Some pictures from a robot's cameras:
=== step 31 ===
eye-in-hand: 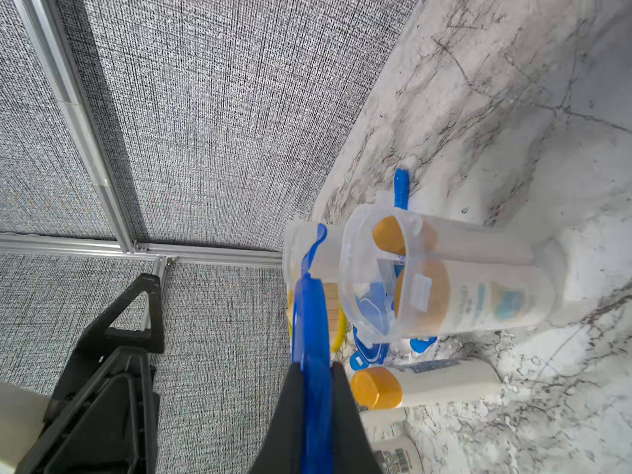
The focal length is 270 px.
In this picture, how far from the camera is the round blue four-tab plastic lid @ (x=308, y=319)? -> It's 4 inches away.
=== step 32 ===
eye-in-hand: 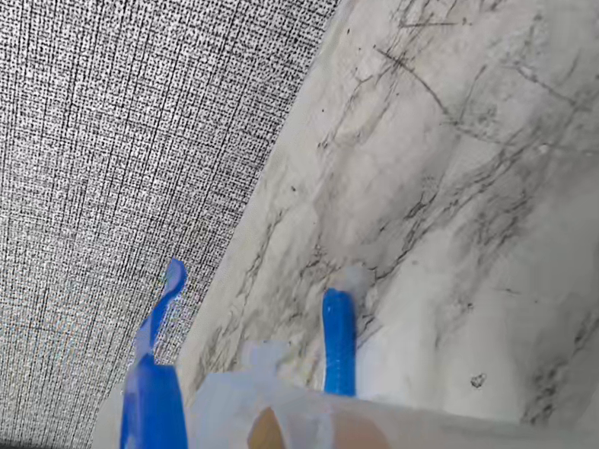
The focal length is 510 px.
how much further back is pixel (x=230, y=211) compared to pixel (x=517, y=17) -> Around 10 inches deeper.
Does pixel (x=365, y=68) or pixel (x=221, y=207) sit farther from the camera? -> It's pixel (x=221, y=207).
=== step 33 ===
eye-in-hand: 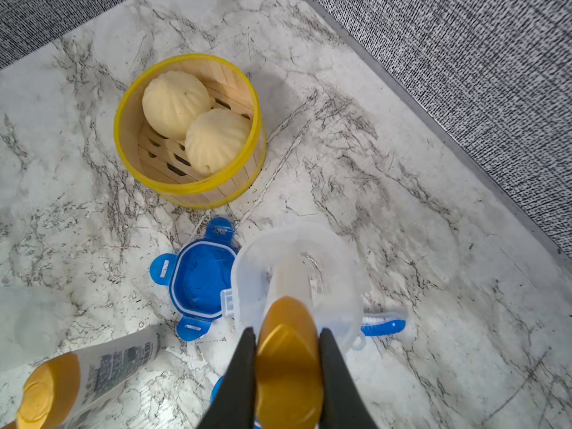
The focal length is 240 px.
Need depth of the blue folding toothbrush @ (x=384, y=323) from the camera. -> Roughly 10 inches.
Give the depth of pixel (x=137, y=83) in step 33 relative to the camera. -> I'd estimate 11 inches.
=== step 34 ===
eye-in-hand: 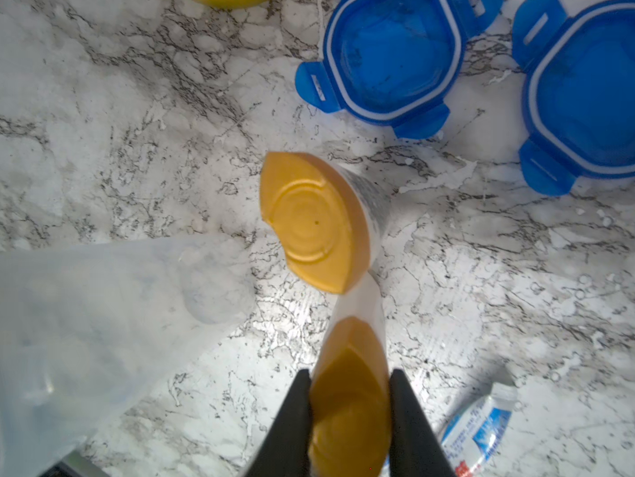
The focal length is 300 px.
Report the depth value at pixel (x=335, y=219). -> Estimated at 3 inches.
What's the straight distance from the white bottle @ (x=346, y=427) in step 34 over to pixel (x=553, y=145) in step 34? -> It comes to 7 inches.
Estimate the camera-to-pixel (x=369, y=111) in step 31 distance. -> Pixel (x=369, y=111) in step 31 sits about 18 inches away.
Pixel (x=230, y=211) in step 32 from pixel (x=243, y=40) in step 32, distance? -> Around 7 inches, point to point.
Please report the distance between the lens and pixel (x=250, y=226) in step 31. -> 32 inches from the camera.
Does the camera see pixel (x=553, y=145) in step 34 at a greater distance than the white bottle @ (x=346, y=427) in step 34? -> Yes
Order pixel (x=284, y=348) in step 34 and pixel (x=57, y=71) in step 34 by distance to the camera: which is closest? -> Pixel (x=284, y=348) in step 34 is nearer.
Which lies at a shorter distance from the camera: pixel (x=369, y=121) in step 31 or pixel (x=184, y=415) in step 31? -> Pixel (x=369, y=121) in step 31.
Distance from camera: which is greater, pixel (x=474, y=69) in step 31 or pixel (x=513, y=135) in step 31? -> Pixel (x=474, y=69) in step 31 is farther.
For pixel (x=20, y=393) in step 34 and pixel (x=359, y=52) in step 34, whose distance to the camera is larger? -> Pixel (x=359, y=52) in step 34 is more distant.
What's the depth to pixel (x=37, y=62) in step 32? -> Somewhere near 16 inches.
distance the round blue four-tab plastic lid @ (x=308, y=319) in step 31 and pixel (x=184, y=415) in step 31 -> approx 31 inches
